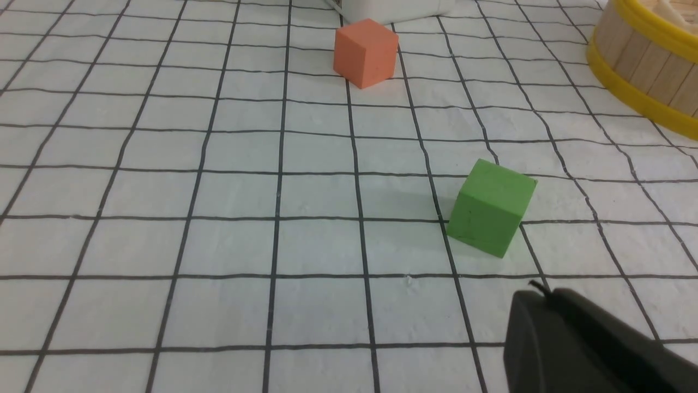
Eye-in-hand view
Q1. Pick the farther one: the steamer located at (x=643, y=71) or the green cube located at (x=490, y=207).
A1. the steamer

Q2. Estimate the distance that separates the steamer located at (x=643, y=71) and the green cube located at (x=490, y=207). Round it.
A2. around 9 inches

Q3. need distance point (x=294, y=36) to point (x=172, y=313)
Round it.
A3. around 11 inches

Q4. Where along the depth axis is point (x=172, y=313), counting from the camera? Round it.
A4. around 9 inches

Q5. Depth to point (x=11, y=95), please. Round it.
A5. around 14 inches

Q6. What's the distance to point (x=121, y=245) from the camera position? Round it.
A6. around 10 inches

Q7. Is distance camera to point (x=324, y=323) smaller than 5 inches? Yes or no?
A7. no

